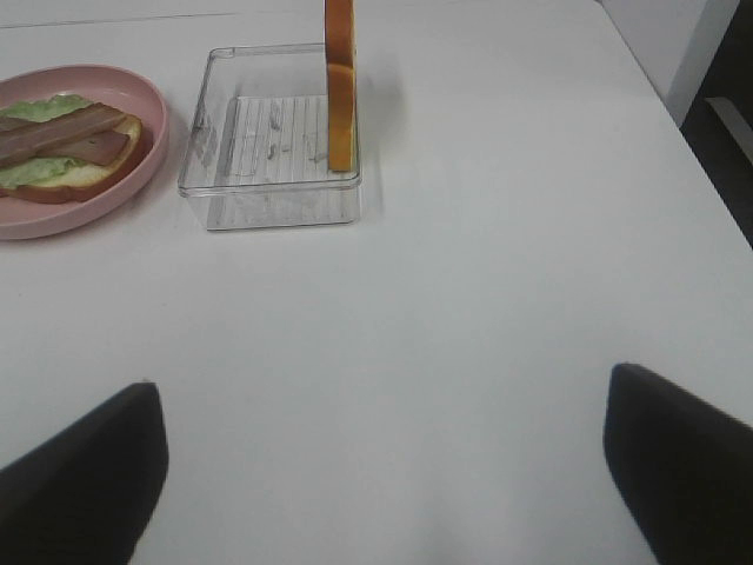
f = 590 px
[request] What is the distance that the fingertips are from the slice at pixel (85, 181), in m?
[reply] 0.421 m.
